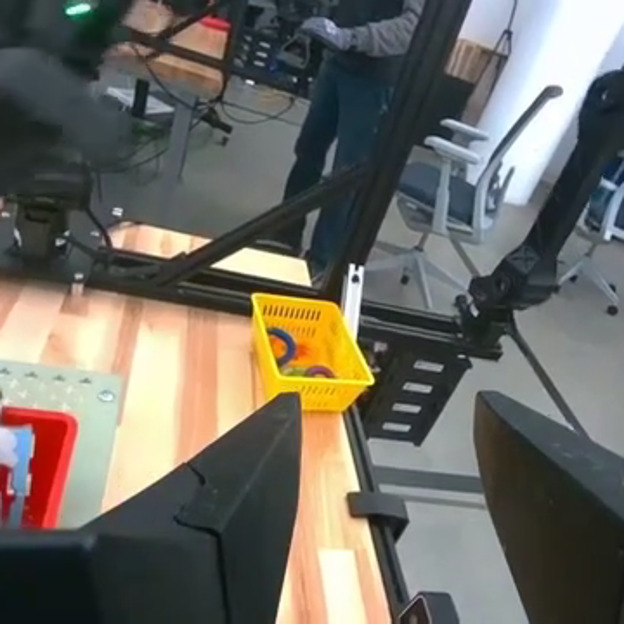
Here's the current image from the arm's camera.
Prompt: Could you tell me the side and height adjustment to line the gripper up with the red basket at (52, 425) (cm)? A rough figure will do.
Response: 15 cm to the left; 8 cm down

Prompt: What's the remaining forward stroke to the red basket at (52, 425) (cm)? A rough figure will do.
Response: 13 cm

